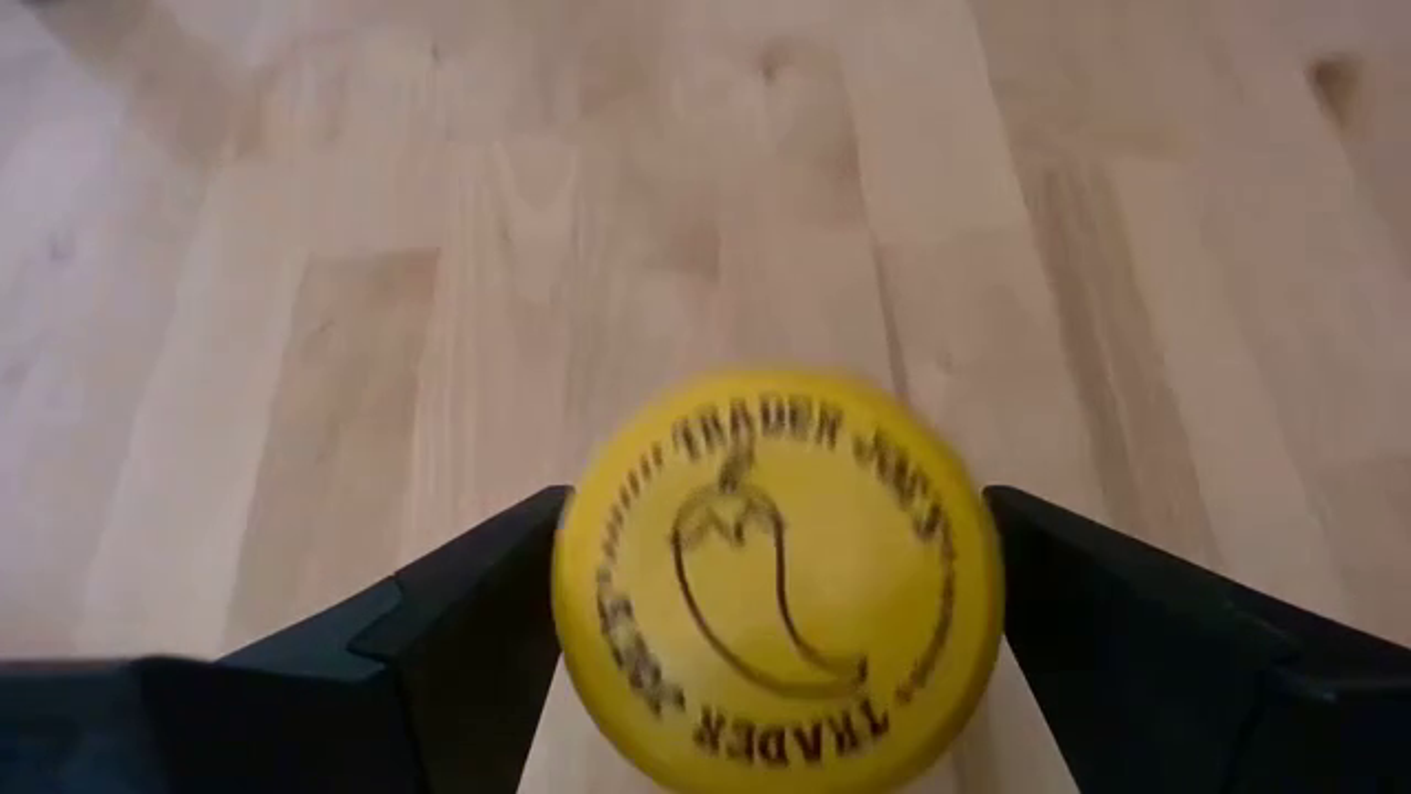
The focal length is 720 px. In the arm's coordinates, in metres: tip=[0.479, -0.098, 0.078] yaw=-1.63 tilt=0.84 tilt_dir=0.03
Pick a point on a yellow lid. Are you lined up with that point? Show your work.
Yellow lid: pixel (781, 587)
Where the gripper would land if it went straight down: (777, 529)
Error right in the picture: about 0.000 m
Error up in the picture: about -0.018 m
Picture right, in the arm's axes = (cos(yaw), sin(yaw)) = (cos(-1.63), sin(-1.63)) = (-0.059, -0.998)
Picture up, in the arm's axes = (-sin(yaw), cos(yaw)) = (0.998, -0.059)
Move = error right * picture right + error up * picture up = 0.000 * (-0.059, -0.998) + (-0.018) * (0.998, -0.059) = (-0.018, 0.001) m
Goal = tip + move = (0.479, -0.098) + (-0.018, 0.001) = (0.461, -0.097) m
Distance to move = sqrt((-0.018)^2 + 0.001^2) = 0.018 m
Lined up (within 0.02 m)? 0.018 < 0.02, so yes
